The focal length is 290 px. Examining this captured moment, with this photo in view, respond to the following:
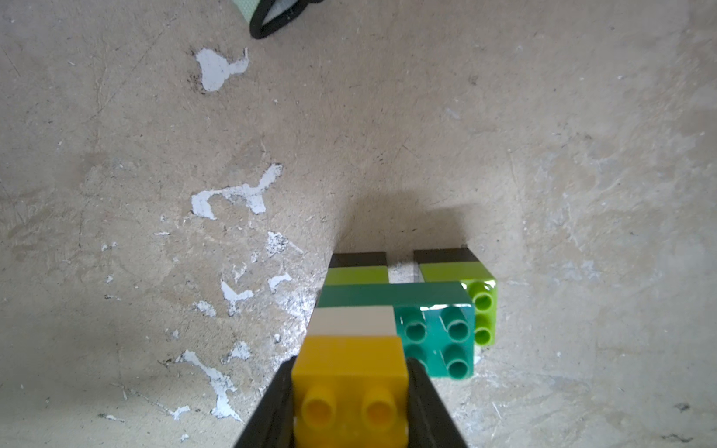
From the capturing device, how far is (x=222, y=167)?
0.552 ft

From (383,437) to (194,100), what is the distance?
0.568ft

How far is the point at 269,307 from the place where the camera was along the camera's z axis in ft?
0.616

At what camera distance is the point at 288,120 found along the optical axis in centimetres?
16.1

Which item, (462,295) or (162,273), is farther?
(162,273)

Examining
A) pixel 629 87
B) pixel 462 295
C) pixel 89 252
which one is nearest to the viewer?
pixel 462 295

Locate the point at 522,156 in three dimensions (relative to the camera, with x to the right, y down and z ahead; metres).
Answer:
(0.088, -0.034, 0.162)

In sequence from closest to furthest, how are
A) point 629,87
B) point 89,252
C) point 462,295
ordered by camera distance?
point 462,295, point 629,87, point 89,252

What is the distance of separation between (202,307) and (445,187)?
0.167 metres

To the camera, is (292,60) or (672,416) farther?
(672,416)

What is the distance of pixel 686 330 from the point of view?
0.182m

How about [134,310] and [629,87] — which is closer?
[629,87]

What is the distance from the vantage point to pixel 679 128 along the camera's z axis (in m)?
0.157

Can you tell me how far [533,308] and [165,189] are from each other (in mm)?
229

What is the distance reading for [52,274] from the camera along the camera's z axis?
18.8cm

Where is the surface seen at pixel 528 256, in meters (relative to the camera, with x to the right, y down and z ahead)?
(0.096, 0.017, 0.175)

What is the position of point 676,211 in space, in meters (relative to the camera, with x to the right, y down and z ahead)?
(0.171, -0.007, 0.167)

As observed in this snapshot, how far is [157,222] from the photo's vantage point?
177 millimetres

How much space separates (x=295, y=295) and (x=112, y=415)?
0.165 m

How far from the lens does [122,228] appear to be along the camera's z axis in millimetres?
179

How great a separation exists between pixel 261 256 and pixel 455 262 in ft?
0.369

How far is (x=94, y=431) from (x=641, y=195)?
383mm

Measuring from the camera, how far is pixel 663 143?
0.522 feet
